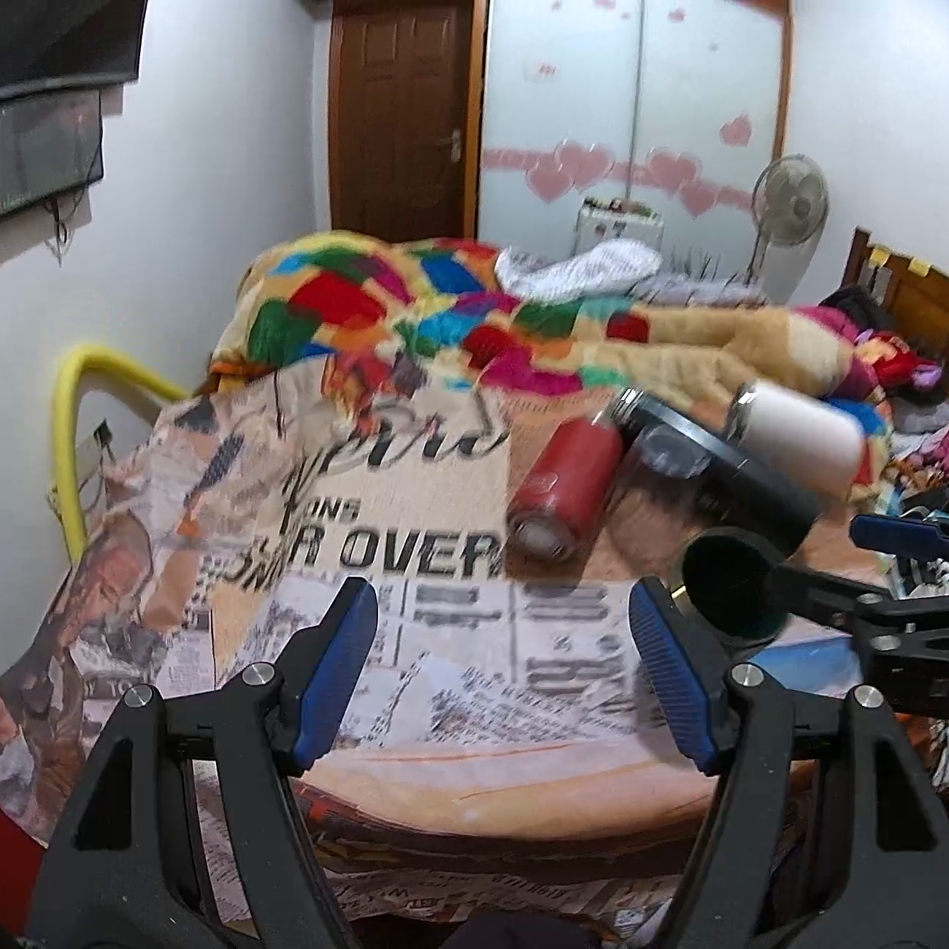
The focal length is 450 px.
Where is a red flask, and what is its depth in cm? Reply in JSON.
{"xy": [553, 512], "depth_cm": 28.5}
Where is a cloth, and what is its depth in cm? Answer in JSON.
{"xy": [618, 265], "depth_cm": 96.0}
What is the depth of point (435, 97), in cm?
190.4
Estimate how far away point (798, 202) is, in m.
1.30
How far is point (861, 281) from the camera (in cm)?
118.4
